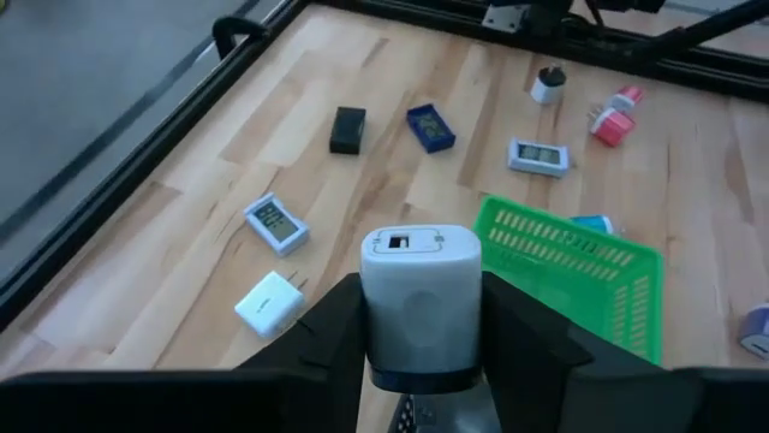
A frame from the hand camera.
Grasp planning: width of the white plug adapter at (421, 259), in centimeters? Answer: Best guess: 2.5 centimeters.
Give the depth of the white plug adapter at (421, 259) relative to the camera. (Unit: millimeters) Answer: It's about 83 millimeters away.
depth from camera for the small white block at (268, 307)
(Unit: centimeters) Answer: 31.2 centimeters.
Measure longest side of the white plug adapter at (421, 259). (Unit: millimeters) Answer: Probably 40 millimeters.
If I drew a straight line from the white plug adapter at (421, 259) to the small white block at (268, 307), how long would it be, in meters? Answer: 0.258 meters or so.
